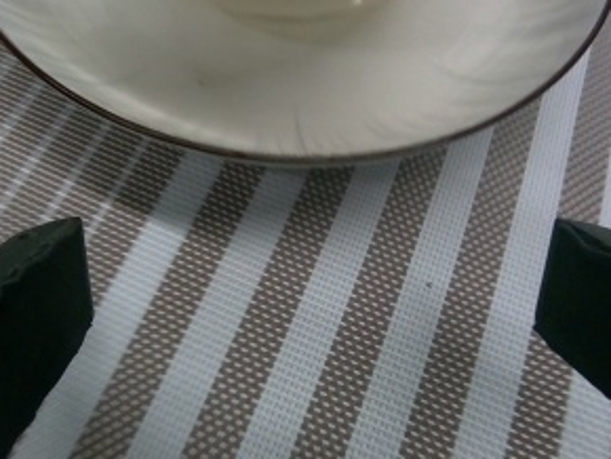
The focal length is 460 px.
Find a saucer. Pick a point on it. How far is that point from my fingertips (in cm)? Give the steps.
Where the fingertips would meet: pixel (306, 231), depth ≈ 11.2 cm
Saucer: pixel (287, 112), depth ≈ 12.4 cm
Forward = object depth - fingertip depth = 12.4 - 11.2 = 1.2 cm
Right of the fingertips ≈ -0.4 cm
Down from the fingertips ≈ -3.2 cm
Distance = sqrt(forward^2 + right^2 + down^2) = sqrt(1.2^2 + (-0.4)^2 + (-3.2)^2) = 3.4 cm
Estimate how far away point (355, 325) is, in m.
0.11
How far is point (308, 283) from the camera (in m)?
0.12
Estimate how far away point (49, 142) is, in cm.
12.9
